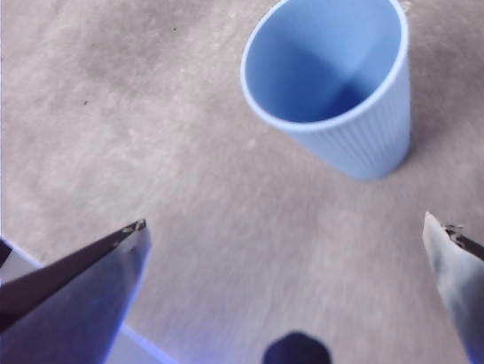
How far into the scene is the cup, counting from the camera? 0.246 metres
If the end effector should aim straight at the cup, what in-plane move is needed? right by 0.022 metres / up by 0.027 metres
